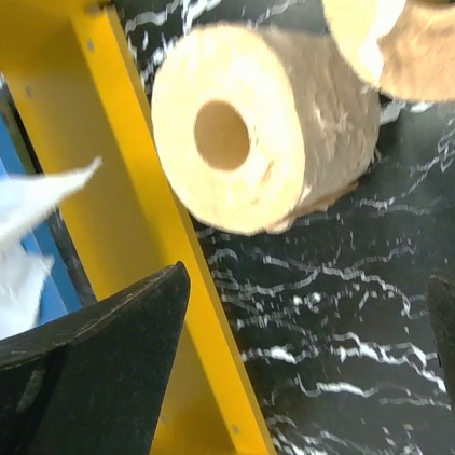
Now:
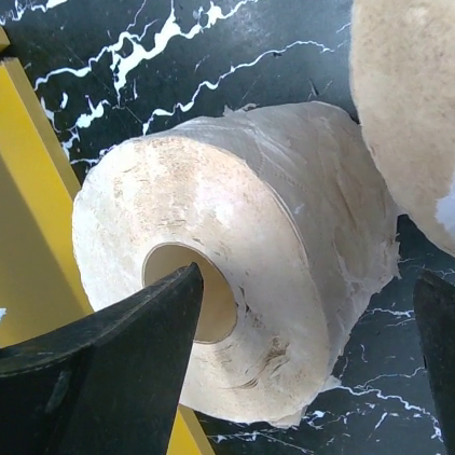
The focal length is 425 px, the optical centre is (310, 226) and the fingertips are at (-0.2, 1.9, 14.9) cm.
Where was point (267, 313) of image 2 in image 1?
[268, 142]
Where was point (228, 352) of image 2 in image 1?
[242, 175]
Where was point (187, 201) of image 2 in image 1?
[225, 69]
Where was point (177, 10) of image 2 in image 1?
out of view
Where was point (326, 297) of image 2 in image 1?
[305, 129]
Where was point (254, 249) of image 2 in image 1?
[263, 98]
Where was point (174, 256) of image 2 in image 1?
[215, 109]
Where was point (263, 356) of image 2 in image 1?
[264, 175]
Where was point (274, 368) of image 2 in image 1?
[270, 184]
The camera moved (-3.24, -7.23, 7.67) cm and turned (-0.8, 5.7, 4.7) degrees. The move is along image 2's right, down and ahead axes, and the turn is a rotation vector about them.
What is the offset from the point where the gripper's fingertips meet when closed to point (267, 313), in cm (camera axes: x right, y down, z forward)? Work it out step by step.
Match in image 1: (268, 142)
Lens distortion: small
Corrected for the turn = (268, 142) rotated by (0.8, -5.7, -4.7) degrees = (217, 140)
Parallax in y = 140 − 313 = -173 px
Pixels from centre = 140 − 226 = -86 px
Depth = (focal length × move down − pixels from centre × move ahead) ÷ parallax = (425 × (-7.23) − (-86) × 7.67) ÷ (-173) = (-3072.75 − (-659.62)) ÷ (-173) = -2413.13 ÷ (-173) = 13.9 cm
Right of the camera = (x − centre x) × depth ÷ focal length = (267 − 310) × 13.9 ÷ 425 = -1.4 cm
Down from the camera = (y − centre y) × depth ÷ focal length = (313 − 226) × 13.9 ÷ 425 = 2.8 cm
Offset = (right, down, depth) − fingertips = (-1.4, 2.8, 13.9) − (-0.2, 1.9, 14.9) = (-1.2, 0.9, -1.0) cm
Is that point where the fingertips would close? yes
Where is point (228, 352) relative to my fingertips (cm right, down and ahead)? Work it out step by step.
Match in image 1: (242, 175)
Lens distortion: small
Corrected for the turn = (242, 175) rotated by (0.8, -5.7, -4.7) degrees = (193, 175)
Parallax in y = 175 − 352 = -177 px
Pixels from centre = 175 − 226 = -51 px
Depth = (focal length × move down − pixels from centre × move ahead) ÷ parallax = (425 × (-7.23) − (-51) × 7.67) ÷ (-177) = (-3072.75 − (-391.17)) ÷ (-177) = -2681.58 ÷ (-177) = 15.2 cm
Right of the camera = (x − centre x) × depth ÷ focal length = (228 − 310) × 15.2 ÷ 425 = -2.9 cm
Down from the camera = (y − centre y) × depth ÷ focal length = (352 − 226) × 15.2 ÷ 425 = 4.5 cm
Offset = (right, down, depth) − fingertips = (-2.9, 4.5, 15.2) − (-0.2, 1.9, 14.9) = (-2.7, 2.6, 0.3) cm
Is that point where the fingertips would close? maybe
